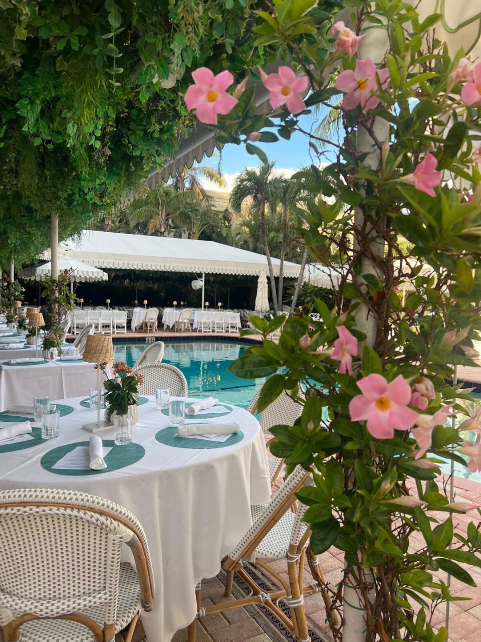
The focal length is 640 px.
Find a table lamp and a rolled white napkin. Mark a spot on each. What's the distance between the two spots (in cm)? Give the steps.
Table lamp: at (97, 356), depth ≈ 242.7 cm
Rolled white napkin: at (208, 429), depth ≈ 249.6 cm
Offset in the image plane ≈ 50.4 cm
Depth offset = 249.6 - 242.7 = 6.9 cm
Total distance = sqrt(offset in the image plane^2 + depth offset^2) = sqrt(50.4^2 + 6.9^2) = 50.9 cm
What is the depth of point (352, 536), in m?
1.318
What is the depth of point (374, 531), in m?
1.293
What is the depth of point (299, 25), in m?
1.244
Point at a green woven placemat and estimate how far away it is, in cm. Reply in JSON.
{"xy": [109, 458], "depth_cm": 221.9}
